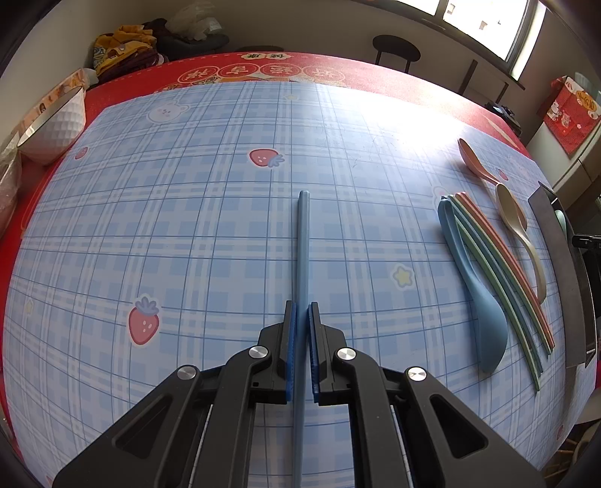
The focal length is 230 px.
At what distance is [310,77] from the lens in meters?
0.293

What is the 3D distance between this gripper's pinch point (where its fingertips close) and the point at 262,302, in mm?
21

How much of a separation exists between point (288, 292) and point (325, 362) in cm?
6.4

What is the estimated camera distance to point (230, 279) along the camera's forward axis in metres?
0.136

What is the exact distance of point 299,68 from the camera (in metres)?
0.310

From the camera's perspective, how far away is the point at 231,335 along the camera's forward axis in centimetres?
12.1

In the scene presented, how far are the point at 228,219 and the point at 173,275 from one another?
0.179 feet

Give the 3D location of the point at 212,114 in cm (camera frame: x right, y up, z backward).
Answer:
(-9.9, 15.5, -21.9)

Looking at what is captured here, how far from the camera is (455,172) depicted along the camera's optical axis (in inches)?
8.45

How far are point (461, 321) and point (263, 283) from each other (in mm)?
146

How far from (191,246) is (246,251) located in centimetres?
3.9

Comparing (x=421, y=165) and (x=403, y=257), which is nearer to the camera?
(x=403, y=257)

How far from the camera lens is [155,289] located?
0.417 ft

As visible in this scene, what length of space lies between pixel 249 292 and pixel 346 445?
11.1 centimetres

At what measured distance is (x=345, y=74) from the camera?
0.317 meters

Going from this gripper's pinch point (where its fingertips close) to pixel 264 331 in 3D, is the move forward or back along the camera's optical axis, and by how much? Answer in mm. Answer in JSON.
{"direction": "back", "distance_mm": 34}

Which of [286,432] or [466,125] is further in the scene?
[466,125]

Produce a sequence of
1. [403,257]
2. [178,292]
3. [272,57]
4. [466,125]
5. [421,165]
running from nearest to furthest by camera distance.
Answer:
[178,292], [403,257], [421,165], [466,125], [272,57]

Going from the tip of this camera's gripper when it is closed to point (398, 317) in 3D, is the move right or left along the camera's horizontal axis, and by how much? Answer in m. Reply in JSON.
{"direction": "right", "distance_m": 0.064}

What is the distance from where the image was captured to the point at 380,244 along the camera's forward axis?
157 mm

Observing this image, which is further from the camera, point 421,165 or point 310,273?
point 421,165

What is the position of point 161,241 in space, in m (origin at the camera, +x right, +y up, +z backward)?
(-0.097, 0.006, -0.143)

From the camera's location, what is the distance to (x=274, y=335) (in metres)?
0.094

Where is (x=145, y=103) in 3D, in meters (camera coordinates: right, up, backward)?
(-0.231, 0.222, -0.240)

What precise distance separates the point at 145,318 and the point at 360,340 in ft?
0.435

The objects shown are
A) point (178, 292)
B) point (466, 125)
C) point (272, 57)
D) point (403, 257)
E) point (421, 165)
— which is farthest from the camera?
point (272, 57)

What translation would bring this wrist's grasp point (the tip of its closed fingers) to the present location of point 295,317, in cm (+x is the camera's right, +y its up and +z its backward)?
(-0.1, 0.1, 1.9)
